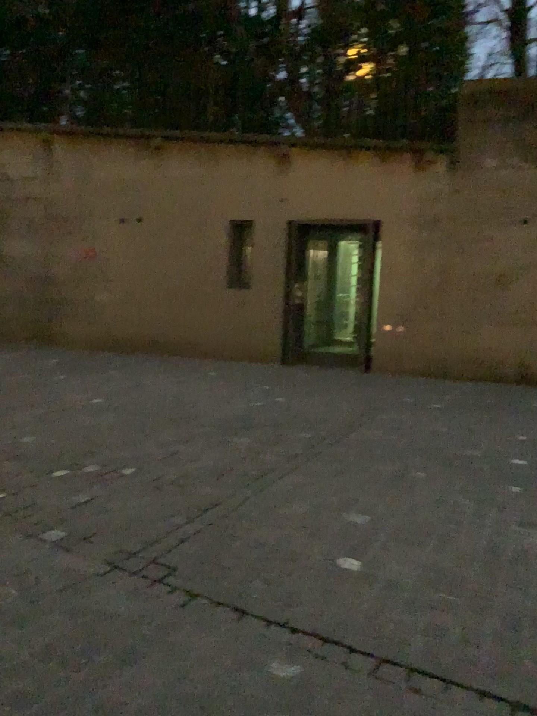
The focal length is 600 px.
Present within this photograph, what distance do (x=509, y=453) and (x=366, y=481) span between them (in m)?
1.25

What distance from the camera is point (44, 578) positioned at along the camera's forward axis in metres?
2.36

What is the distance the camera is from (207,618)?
216cm

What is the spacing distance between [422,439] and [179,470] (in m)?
1.85

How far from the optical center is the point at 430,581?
2471 mm

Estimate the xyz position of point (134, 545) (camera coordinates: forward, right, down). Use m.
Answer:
(2.70, -0.60, 0.88)

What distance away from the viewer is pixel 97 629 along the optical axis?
204cm

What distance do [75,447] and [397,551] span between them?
7.73 feet

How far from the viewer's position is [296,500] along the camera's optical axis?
3283mm

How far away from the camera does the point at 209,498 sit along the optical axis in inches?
130

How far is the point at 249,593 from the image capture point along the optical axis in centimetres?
235

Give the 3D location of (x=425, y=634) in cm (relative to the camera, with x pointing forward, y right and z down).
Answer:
(212, 56, 101)

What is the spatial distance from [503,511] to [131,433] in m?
2.62

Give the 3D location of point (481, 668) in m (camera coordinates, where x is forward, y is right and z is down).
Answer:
(1.96, 0.70, 1.05)

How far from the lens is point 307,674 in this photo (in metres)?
1.88

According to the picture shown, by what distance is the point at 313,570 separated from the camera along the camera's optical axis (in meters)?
2.54

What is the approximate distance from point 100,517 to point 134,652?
1130 mm
